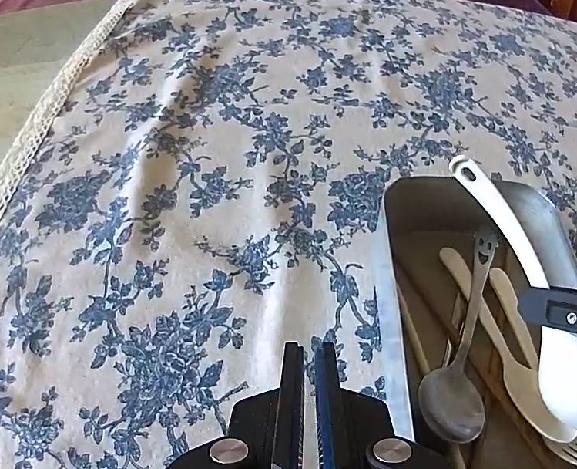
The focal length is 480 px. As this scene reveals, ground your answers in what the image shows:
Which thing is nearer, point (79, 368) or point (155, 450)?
point (155, 450)

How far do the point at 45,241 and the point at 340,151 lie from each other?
0.824 feet

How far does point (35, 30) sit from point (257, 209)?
52.1 cm

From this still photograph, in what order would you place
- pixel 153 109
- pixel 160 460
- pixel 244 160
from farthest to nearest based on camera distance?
pixel 153 109 > pixel 244 160 > pixel 160 460

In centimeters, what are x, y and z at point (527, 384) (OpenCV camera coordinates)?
(14.0, 8.9, 24.5)

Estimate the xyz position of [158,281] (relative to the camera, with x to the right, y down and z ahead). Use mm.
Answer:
(-87, 31, 307)

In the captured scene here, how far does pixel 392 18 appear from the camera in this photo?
58.5 cm

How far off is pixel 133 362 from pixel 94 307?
5.1 cm

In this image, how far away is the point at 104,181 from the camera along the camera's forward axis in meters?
0.373

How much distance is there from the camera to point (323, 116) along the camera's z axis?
1.392ft

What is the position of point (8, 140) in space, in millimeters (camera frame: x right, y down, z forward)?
(-285, -96, 414)

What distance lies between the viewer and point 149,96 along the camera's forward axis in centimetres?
45.5

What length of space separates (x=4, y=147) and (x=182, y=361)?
306 mm

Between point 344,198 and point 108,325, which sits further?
point 344,198

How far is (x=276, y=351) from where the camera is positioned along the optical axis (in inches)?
10.86

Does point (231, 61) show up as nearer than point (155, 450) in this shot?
No

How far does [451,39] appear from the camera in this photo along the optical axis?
0.551 meters

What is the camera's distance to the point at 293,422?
3.66 inches

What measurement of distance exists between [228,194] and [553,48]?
528 millimetres

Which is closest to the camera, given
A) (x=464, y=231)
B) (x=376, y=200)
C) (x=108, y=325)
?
(x=108, y=325)

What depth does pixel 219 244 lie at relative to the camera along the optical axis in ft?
1.084

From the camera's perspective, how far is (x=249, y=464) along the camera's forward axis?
7.8 centimetres

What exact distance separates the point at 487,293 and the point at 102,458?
26.0 cm
